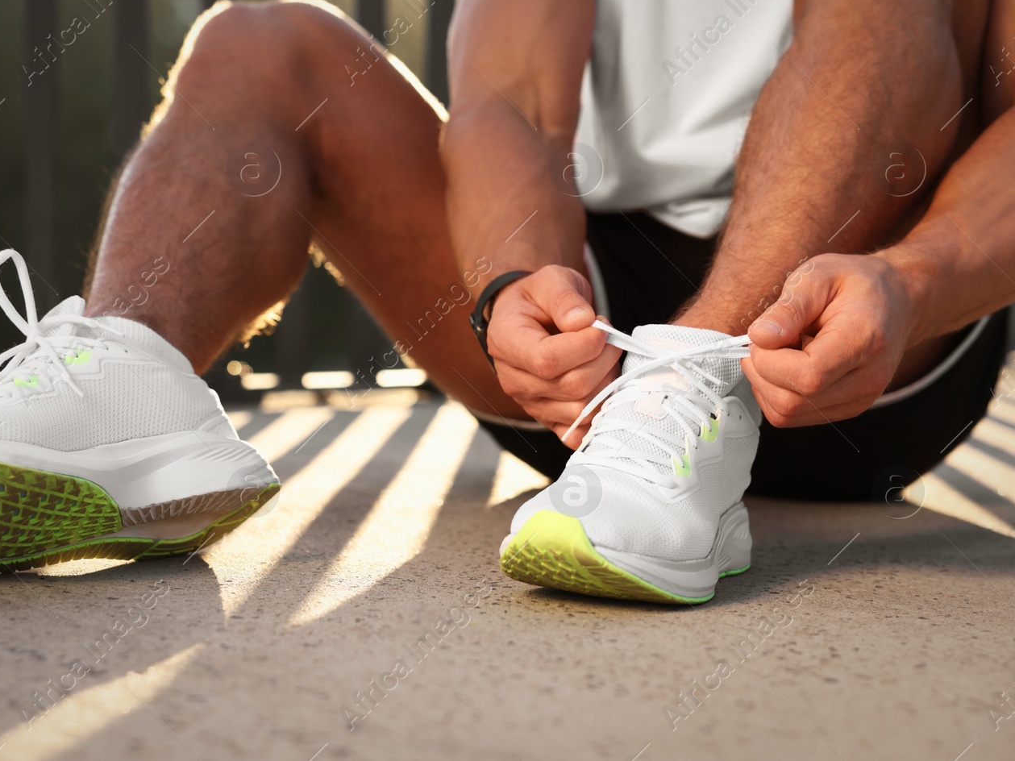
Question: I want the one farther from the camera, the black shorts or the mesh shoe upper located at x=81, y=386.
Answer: the black shorts

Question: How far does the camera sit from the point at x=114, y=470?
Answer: 88.0 cm

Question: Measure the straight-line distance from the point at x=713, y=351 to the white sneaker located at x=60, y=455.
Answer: 41.8 cm

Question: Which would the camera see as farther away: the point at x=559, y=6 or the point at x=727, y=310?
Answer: the point at x=559, y=6

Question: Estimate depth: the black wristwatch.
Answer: 96.6 cm

